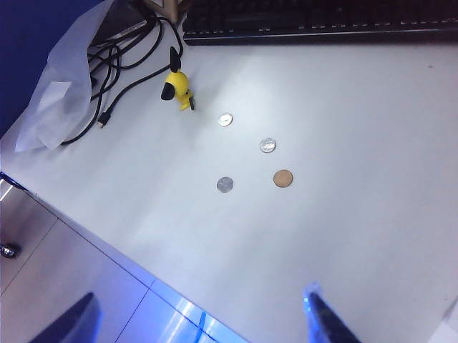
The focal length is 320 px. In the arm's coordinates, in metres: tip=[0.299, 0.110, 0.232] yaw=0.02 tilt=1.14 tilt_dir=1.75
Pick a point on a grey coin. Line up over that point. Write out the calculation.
Grey coin: at (225, 185)
Spot straight below the gripper: below the picture
Offset right in the picture ~ -0.073 m
Offset up in the picture ~ 0.158 m
Picture right, in the arm's axes = (cos(yaw), sin(yaw)) = (cos(0.02), sin(0.02)) = (1.000, 0.020)
Picture up, in the arm's axes = (-sin(yaw), cos(yaw)) = (-0.020, 1.000)
Move = offset right * picture right + offset up * picture up = -0.073 * (1.000, 0.020) + 0.158 * (-0.020, 1.000) = (-0.076, 0.157) m
New position = tip + move = (0.299, 0.110) + (-0.076, 0.157) = (0.223, 0.267) m
Distance to move = sqrt((-0.076)**2 + 0.157**2) = 0.174 m
Already lined up (within 0.02 m)? 0.174 >= 0.02, so no
